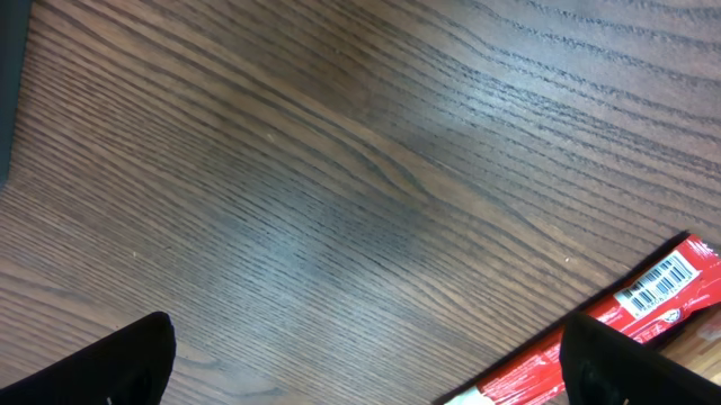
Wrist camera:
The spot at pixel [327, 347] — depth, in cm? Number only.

20.3

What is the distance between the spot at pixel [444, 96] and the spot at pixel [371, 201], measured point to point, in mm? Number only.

56

